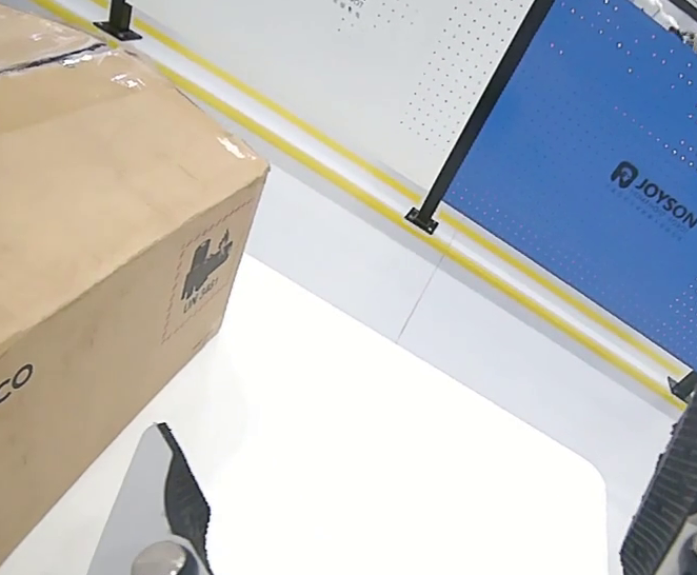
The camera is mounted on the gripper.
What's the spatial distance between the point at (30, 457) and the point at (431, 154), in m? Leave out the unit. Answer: 2.110
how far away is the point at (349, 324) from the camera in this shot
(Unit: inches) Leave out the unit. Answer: 21.6
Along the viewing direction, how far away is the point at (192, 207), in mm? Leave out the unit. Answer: 319
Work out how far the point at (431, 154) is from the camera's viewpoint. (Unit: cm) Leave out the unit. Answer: 222.7
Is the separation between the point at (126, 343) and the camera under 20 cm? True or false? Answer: false
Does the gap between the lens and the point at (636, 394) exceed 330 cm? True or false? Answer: false
